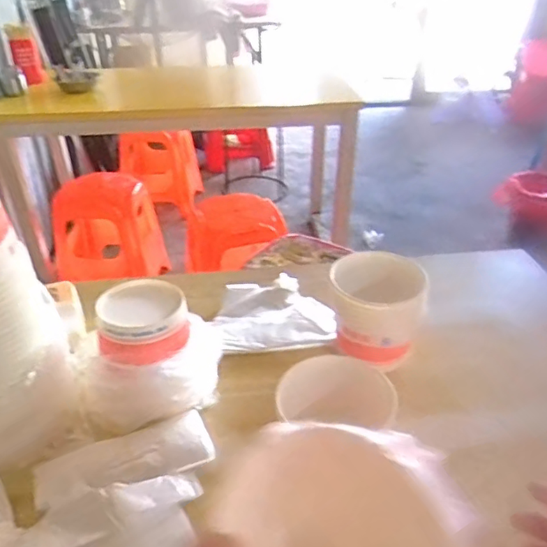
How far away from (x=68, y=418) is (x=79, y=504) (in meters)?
0.097

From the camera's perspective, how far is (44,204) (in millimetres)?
2193

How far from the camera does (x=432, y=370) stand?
0.671 m

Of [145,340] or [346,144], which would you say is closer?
[145,340]

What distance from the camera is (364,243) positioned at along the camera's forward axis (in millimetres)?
2314

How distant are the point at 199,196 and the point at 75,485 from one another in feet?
7.291

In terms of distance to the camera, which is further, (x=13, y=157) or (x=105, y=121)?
(x=105, y=121)

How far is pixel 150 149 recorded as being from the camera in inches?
94.50

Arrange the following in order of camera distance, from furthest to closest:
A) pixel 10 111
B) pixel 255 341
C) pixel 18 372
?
pixel 10 111, pixel 255 341, pixel 18 372

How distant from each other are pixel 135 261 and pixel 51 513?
1.406 metres

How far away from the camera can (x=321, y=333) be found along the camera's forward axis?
0.728 metres

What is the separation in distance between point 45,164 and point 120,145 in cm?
33.3

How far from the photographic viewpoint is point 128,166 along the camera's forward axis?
2434 millimetres

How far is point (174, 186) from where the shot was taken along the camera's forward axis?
2485 millimetres

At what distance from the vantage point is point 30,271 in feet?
1.734

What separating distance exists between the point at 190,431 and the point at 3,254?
10.42 inches

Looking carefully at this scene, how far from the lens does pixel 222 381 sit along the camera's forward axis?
662 millimetres

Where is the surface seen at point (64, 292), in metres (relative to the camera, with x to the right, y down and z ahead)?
(-0.287, 0.026, 0.741)

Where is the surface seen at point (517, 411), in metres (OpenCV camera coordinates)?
(0.284, 0.161, 0.627)

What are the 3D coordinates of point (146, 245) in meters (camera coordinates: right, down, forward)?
(-0.485, -0.106, 2.066)

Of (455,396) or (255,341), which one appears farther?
(255,341)

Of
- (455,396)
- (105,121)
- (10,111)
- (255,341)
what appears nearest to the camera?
(455,396)

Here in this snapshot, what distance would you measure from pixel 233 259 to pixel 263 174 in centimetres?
143.8
